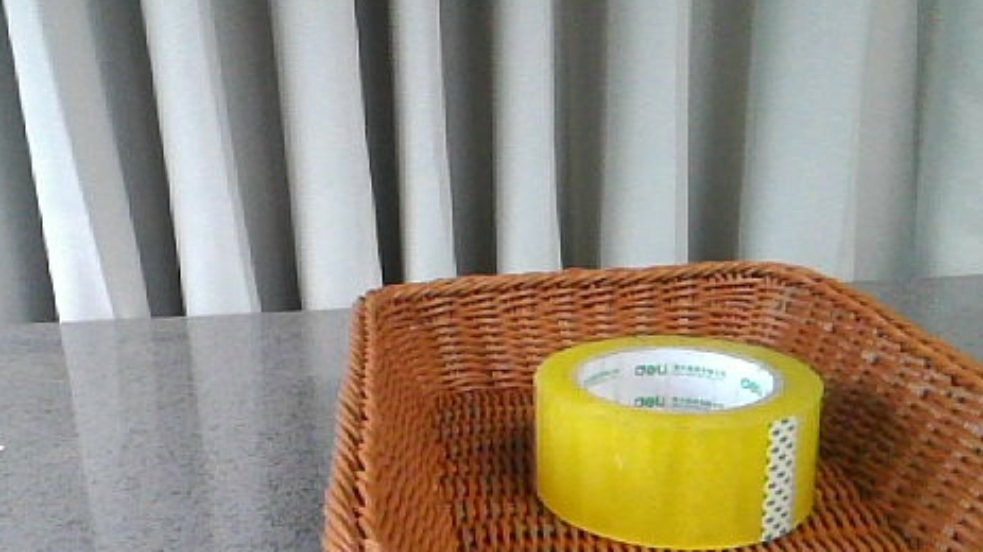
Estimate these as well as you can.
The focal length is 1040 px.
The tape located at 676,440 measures 4.2 inches across.
